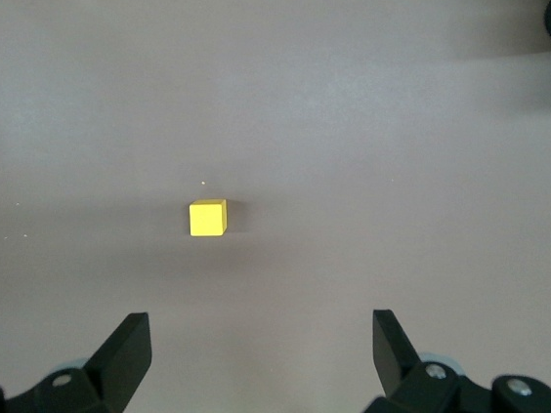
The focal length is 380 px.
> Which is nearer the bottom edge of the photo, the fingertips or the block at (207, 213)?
the fingertips
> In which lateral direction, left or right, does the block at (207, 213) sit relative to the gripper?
left
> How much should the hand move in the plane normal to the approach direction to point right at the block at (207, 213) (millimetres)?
left: 104 mm; down: 36 mm
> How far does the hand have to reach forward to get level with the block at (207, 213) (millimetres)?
approx. 402 mm
